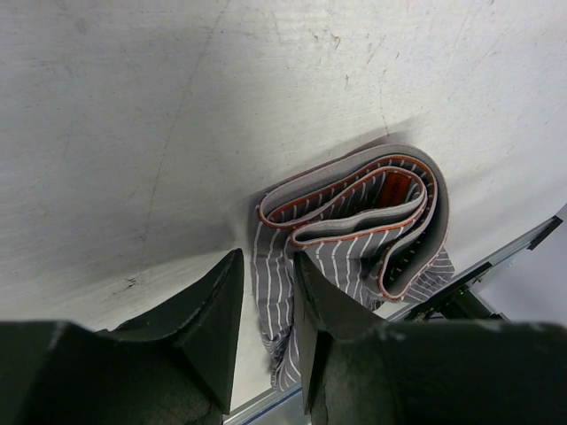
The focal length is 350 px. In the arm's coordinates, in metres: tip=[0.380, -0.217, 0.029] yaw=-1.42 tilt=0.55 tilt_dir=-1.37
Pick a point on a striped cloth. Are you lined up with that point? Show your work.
Striped cloth: at (367, 214)
Spot straight below the gripper: (261, 244)
Offset right in the picture ≈ 0.040 m
Offset up in the picture ≈ 0.015 m
Picture right, in the arm's axes = (cos(yaw), sin(yaw)) = (cos(-1.42), sin(-1.42)) = (0.150, -0.989)
Picture up, in the arm's axes = (-sin(yaw), cos(yaw)) = (0.989, 0.150)
Move = offset right × picture right + offset up × picture up = 0.040 × (0.150, -0.989) + 0.015 × (0.989, 0.150) = (0.021, -0.037) m
Target = tip + move = (0.380, -0.217) + (0.021, -0.037) = (0.401, -0.254) m
Distance to move = √(0.021² + (-0.037)²) = 0.043 m
Lined up (within 0.02 m)? 0.043 ≥ 0.02, so no
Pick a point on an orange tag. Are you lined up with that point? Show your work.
Orange tag: at (396, 183)
Spot straight below the gripper: (261, 244)
Offset right in the picture ≈ 0.062 m
Offset up in the picture ≈ 0.016 m
Picture right, in the arm's axes = (cos(yaw), sin(yaw)) = (cos(-1.42), sin(-1.42)) = (0.150, -0.989)
Picture up, in the arm's axes = (-sin(yaw), cos(yaw)) = (0.989, 0.150)
Move = offset right × picture right + offset up × picture up = 0.062 × (0.150, -0.989) + 0.016 × (0.989, 0.150) = (0.025, -0.059) m
Target = tip + move = (0.380, -0.217) + (0.025, -0.059) = (0.405, -0.276) m
Distance to move = √(0.025² + (-0.059)²) = 0.064 m
Lined up (within 0.02 m)? 0.064 ≥ 0.02, so no
